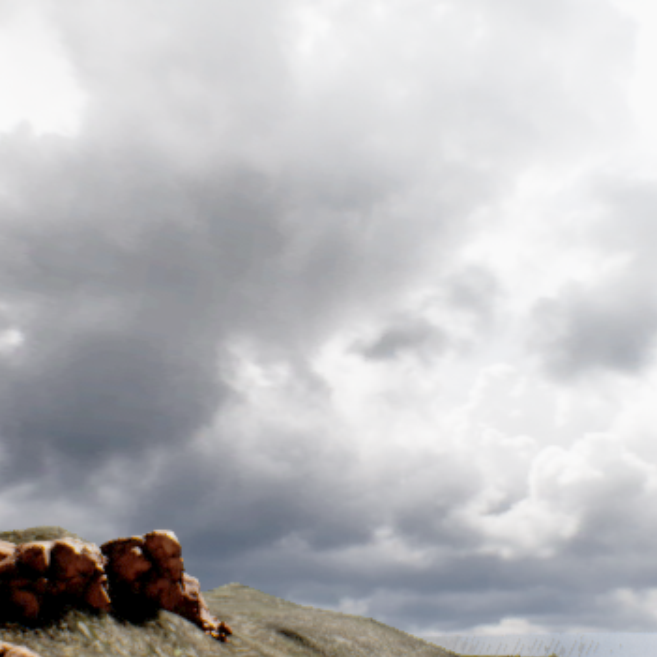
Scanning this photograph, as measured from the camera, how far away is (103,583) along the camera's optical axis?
182ft

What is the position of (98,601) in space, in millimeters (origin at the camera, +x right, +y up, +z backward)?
(-19362, -23493, -54367)

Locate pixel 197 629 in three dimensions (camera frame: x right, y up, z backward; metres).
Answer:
(-12.13, -28.91, -60.23)

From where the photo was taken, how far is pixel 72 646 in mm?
48566

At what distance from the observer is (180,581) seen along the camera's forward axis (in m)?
64.8

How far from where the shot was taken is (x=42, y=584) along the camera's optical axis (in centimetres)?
5208

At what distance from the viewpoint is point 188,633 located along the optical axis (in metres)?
59.0

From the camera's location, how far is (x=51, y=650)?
4721 cm

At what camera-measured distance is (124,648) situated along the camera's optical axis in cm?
5197

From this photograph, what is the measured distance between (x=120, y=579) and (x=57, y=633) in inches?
490

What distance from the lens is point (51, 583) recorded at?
5285 cm

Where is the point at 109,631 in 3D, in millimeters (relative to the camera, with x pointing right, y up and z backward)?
(-17758, -25153, -52588)

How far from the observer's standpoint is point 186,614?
209 ft
